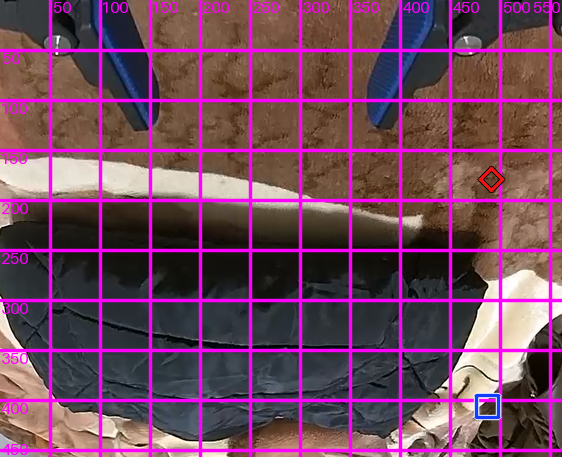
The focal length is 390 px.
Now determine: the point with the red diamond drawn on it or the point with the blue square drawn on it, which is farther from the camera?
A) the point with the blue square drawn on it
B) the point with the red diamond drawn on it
A
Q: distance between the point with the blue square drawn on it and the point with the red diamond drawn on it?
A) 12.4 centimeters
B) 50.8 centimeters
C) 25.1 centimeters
B
